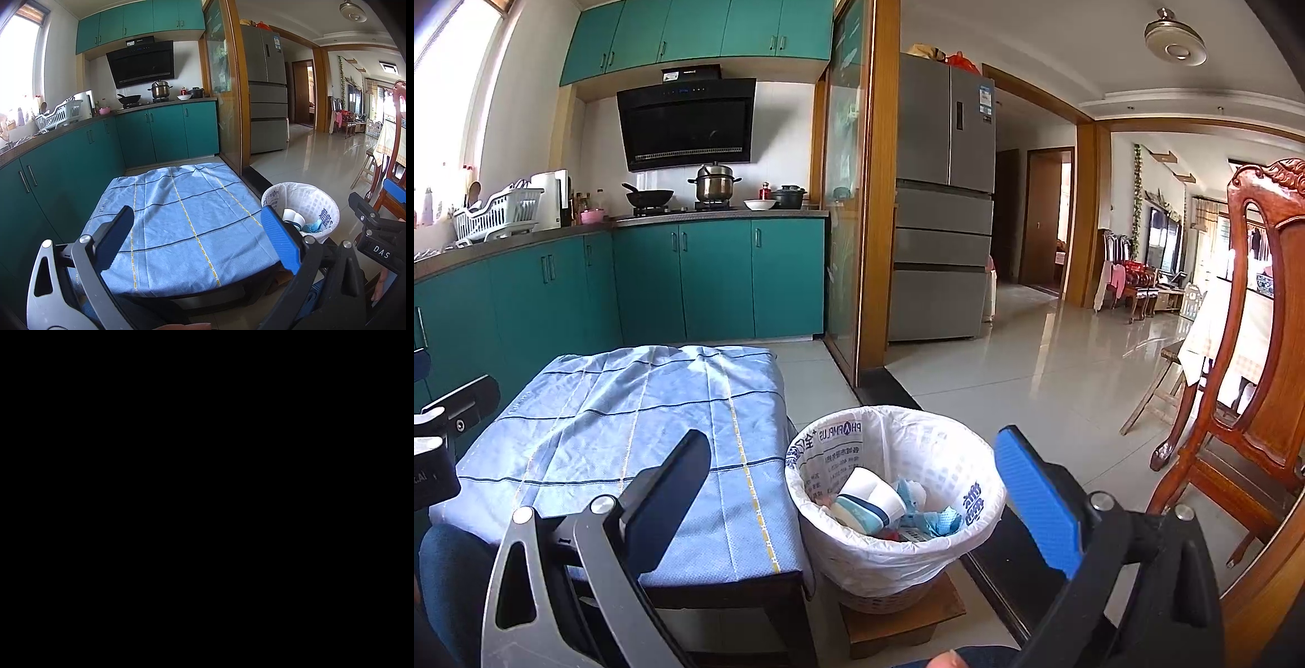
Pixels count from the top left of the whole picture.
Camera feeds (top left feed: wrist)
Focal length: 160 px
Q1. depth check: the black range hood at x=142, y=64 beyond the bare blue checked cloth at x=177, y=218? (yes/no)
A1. Yes.

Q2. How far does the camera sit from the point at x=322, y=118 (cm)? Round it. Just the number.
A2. 302

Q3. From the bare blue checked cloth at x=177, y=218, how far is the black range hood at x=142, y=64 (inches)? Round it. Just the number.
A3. 83

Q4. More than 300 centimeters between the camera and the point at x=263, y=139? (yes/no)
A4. No.

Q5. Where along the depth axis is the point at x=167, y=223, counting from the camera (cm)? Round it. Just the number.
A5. 39

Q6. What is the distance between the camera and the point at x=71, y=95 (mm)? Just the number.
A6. 1342

